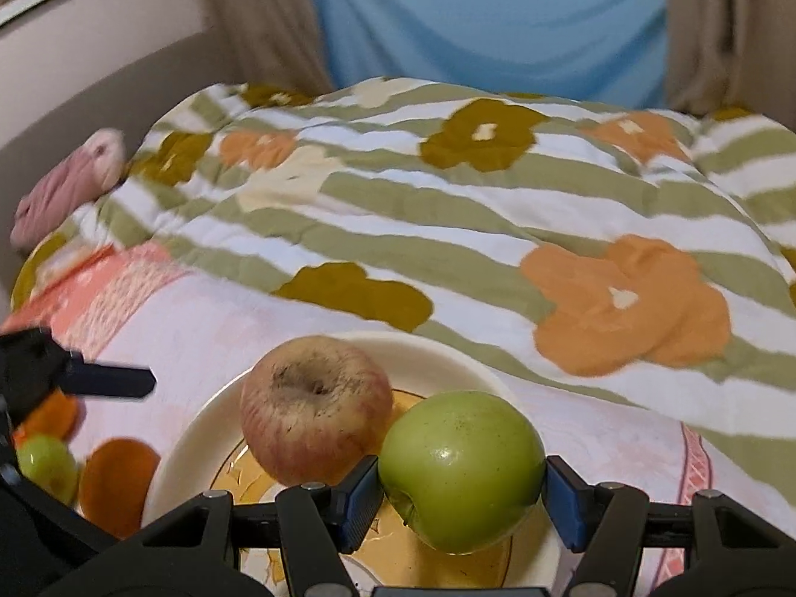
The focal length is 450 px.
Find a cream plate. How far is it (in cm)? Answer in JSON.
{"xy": [212, 456], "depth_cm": 21.9}
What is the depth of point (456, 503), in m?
0.116
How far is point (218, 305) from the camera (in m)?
0.331
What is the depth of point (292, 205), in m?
0.787
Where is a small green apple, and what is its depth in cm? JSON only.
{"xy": [460, 462], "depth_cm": 11.8}
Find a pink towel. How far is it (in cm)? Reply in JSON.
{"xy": [98, 175], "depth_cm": 79.0}
